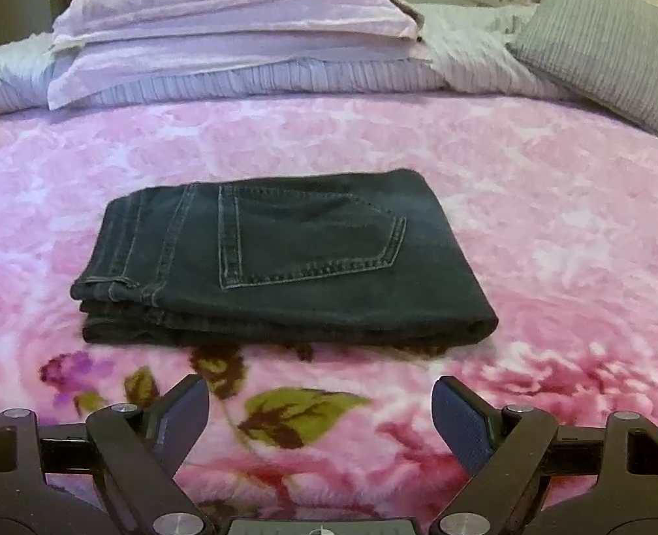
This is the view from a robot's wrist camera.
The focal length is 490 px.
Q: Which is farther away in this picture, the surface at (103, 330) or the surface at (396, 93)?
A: The surface at (396, 93)
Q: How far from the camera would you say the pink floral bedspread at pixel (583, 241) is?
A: Approx. 48.3 centimeters
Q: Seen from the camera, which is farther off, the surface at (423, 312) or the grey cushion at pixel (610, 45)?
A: The grey cushion at pixel (610, 45)
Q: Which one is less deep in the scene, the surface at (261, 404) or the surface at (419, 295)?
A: The surface at (261, 404)
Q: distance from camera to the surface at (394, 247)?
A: Approx. 42.9 centimeters
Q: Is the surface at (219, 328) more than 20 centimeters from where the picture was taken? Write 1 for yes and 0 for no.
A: 1
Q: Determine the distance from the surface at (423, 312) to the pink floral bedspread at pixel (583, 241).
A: Approx. 26.3 centimeters
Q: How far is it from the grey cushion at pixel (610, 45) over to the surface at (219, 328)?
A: Approx. 96.2 centimeters
